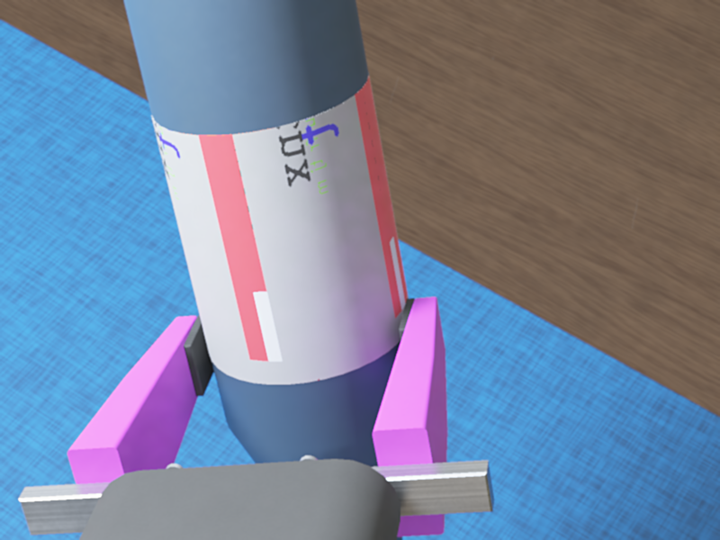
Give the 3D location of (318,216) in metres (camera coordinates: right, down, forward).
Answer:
(-0.011, -0.014, 0.421)

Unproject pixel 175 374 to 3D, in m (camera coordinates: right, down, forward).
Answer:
(-0.052, 0.029, 0.446)

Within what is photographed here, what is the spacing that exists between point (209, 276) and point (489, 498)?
0.105 meters

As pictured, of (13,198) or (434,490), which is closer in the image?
(434,490)

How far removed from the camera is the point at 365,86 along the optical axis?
426mm

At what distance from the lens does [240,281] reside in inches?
16.93

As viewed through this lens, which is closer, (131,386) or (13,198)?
(131,386)

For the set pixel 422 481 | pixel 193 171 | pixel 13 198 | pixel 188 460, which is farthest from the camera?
pixel 13 198

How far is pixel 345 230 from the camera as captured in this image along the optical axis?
16.81 inches

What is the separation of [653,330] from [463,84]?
1.296 ft

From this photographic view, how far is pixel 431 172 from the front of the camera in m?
1.794

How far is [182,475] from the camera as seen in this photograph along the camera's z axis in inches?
15.12

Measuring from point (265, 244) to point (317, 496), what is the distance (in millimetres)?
83

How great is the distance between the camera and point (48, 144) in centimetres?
76.5

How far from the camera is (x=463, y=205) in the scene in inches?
69.52

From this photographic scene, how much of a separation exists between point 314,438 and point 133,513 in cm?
8.7

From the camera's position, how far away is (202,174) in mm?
418

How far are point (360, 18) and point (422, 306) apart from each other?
1521 mm

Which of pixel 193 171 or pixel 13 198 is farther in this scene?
pixel 13 198

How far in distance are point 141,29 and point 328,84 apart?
0.050 meters

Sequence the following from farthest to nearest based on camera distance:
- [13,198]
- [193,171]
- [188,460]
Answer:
[13,198] → [188,460] → [193,171]

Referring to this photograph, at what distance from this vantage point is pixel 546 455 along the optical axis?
665 mm

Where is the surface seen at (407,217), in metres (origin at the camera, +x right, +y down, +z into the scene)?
(0.052, -0.058, 1.755)
